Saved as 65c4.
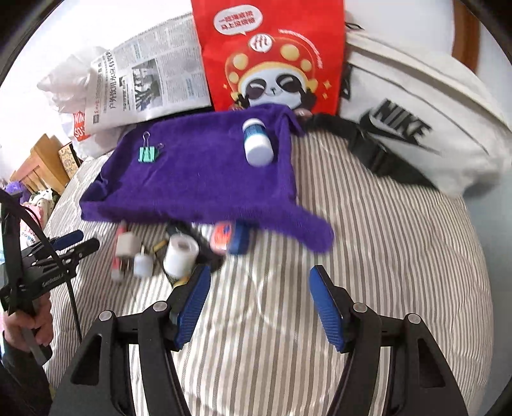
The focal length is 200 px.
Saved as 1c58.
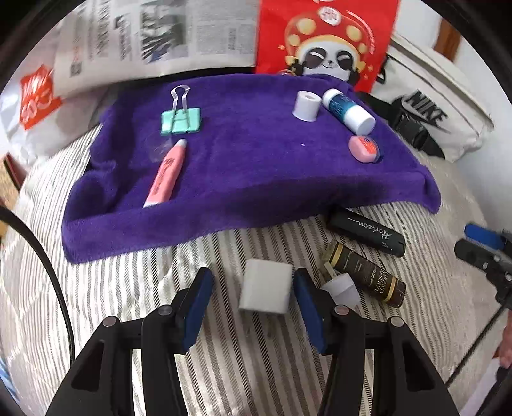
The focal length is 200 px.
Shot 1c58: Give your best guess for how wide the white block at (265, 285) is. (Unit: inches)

1.1 inches.

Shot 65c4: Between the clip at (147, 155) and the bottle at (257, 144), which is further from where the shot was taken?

The clip.

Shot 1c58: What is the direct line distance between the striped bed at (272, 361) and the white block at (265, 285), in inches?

2.0 inches.

